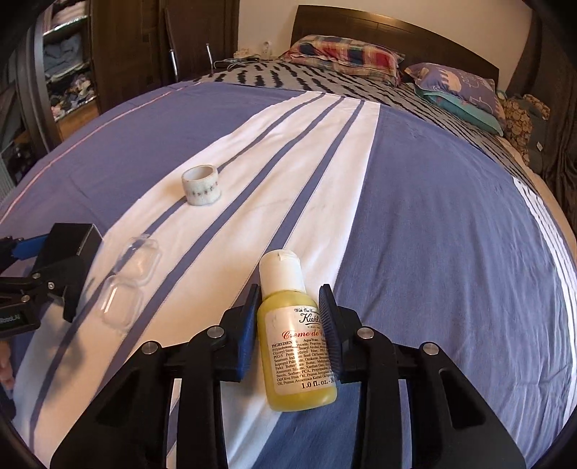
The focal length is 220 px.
Q: Camera-to-spot at pixel (414,91) range? Use inches.
A: approximately 32.9in
Q: please estimate depth for the spot at pixel (393,154)
Use inches.
A: approximately 10.9in
Q: Which would the camera see as farther away: the spot at pixel (246,123) or the spot at pixel (382,189)?
A: the spot at pixel (246,123)
Q: How far is the spot at pixel (350,147) from me, looking through this camera? Use inches.
A: approximately 10.8in
